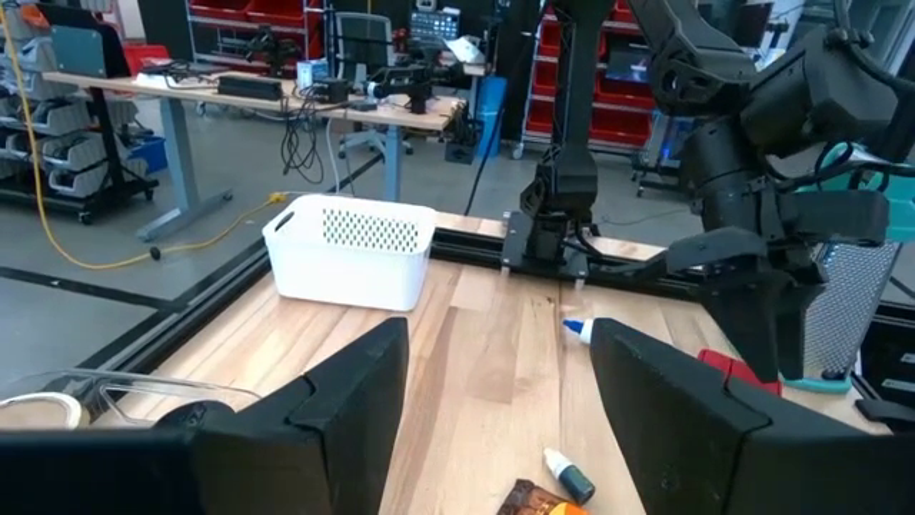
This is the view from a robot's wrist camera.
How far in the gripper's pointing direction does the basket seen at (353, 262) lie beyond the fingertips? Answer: 40.0 centimeters
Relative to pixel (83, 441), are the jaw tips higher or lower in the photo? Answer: higher
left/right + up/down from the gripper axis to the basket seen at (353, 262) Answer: left 13.4 centimeters / down 12.6 centimeters
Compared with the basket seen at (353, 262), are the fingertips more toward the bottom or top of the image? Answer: bottom
